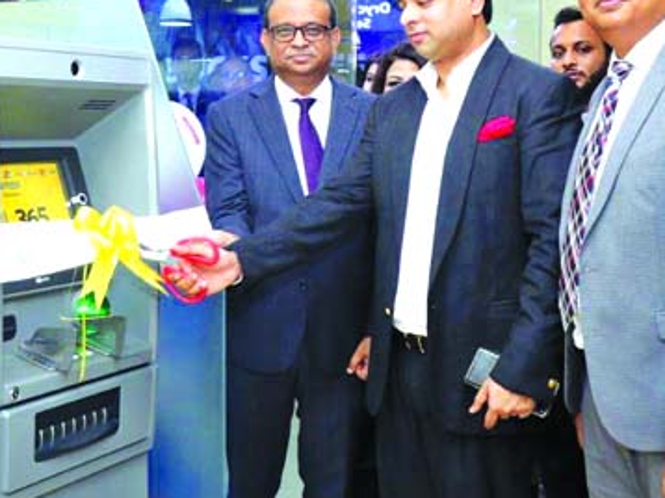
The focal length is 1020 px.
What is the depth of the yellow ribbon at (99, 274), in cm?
184.1
